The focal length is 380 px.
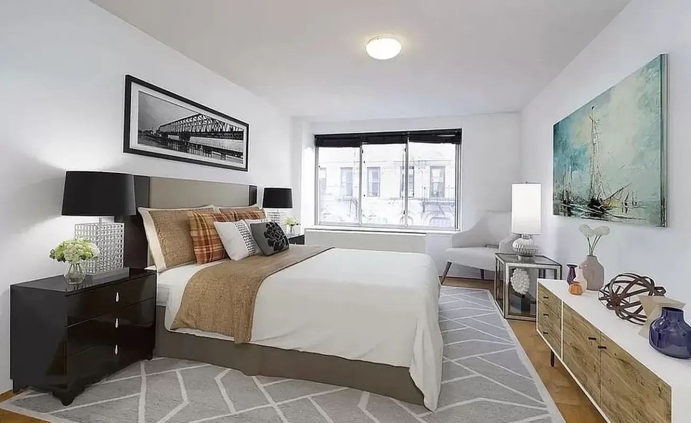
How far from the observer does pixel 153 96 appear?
3199mm

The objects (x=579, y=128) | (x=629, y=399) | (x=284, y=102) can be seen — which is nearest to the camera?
(x=629, y=399)

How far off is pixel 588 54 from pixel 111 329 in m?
4.02

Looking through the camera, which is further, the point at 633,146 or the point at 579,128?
the point at 579,128

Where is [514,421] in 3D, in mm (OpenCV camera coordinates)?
(879, 1094, 1993)

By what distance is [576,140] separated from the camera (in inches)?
127

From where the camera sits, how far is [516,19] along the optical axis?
2.69 metres

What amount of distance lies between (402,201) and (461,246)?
1.26 metres

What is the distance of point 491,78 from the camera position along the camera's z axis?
396 cm

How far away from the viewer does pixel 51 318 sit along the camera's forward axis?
206 centimetres

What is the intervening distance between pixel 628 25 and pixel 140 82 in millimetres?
3512

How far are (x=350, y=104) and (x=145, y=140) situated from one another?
2.76m

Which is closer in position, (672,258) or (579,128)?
(672,258)

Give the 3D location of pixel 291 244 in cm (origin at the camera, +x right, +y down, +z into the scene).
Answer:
(-62, 38, 441)

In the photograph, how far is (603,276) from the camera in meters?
2.57

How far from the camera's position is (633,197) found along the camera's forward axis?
92.0 inches

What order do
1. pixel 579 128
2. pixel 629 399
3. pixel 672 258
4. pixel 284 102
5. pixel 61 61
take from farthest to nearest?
pixel 284 102
pixel 579 128
pixel 61 61
pixel 672 258
pixel 629 399

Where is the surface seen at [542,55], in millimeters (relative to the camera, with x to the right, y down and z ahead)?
(1720, -1360, 3350)

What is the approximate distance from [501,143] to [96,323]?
17.3 ft

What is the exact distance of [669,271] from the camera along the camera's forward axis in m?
2.04

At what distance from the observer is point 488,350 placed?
2973 millimetres

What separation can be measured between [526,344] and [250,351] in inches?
86.0

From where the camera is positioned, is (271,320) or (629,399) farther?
(271,320)
